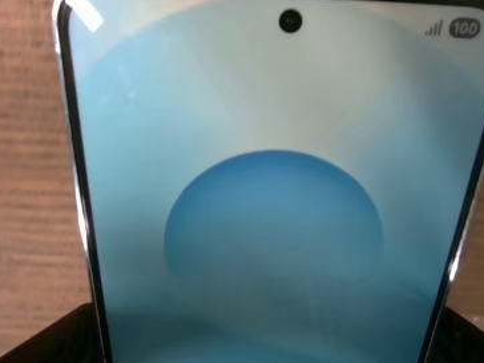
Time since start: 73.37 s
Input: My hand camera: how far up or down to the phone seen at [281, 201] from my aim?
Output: 3.5cm up.
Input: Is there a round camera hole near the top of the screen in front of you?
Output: Yes, there is.
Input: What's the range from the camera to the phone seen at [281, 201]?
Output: Approx. 7.6cm.
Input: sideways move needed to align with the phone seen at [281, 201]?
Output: 0.3cm to the right.
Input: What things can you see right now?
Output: I can see a smartphone with a blue screen on a brown wood-grain surface, with dark gripper tips at the lower edges.
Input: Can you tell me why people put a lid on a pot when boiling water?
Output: A lid keeps the heat in, so the water boils faster.
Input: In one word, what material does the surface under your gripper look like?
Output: Wood
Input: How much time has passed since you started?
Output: It has been 73.37 seconds since I started.
